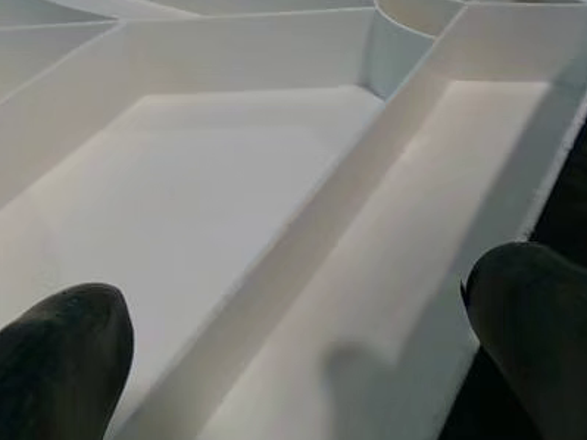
Check whether the surface at (521,177) lies at a greater depth than the surface at (133,33). (Y/N)
N
From the camera's point of view, is the surface at (421,343) or the surface at (497,87) farther away?
surface at (497,87)
The surface at (294,296): more than 8 centimeters from the lens or not? (Y/N)
Y
How far are the surface at (133,33) and the surface at (294,296) from each other, in cm? Number only.
12.2
